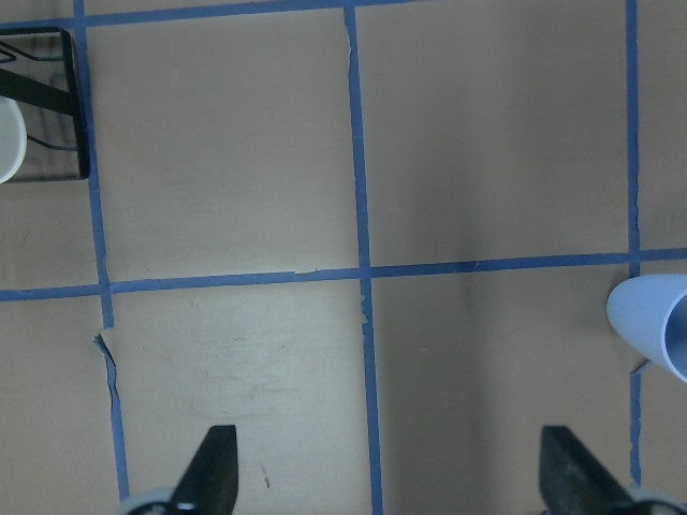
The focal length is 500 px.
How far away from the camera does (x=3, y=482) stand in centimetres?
47.7

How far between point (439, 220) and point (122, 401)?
13.36 inches

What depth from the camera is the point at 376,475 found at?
467 mm

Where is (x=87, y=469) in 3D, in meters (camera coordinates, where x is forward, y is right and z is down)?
(0.474, -0.247, 0.201)

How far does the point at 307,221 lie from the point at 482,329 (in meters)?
0.187

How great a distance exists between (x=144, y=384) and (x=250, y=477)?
0.133m

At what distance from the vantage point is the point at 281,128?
0.443 m

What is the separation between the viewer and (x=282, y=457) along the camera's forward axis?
46.8cm

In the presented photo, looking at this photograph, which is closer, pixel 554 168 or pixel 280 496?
pixel 554 168

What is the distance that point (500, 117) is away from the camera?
437 millimetres

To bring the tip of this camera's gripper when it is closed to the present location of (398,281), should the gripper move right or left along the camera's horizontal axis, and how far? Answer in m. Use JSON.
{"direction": "right", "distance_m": 0.035}

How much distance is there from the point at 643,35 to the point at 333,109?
0.275 metres

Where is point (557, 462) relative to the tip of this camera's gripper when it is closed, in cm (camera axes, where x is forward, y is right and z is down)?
(-2.7, 4.4, -0.3)

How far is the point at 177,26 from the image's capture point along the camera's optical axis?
17.23 inches

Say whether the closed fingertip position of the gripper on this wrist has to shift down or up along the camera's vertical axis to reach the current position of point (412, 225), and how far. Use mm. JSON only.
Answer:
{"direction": "up", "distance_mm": 88}

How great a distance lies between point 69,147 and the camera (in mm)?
445

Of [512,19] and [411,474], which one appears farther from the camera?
[411,474]

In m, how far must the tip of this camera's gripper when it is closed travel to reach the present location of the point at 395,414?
0.316

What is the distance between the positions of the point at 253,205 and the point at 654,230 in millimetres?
358

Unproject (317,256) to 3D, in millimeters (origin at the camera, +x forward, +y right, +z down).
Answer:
(452, -26, -2)

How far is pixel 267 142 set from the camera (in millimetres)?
444

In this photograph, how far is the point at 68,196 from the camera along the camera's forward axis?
45.3 cm

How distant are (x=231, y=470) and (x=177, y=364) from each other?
34.9cm

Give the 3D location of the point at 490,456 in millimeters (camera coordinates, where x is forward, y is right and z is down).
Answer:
(463, 134, 183)

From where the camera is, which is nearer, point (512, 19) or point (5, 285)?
point (512, 19)
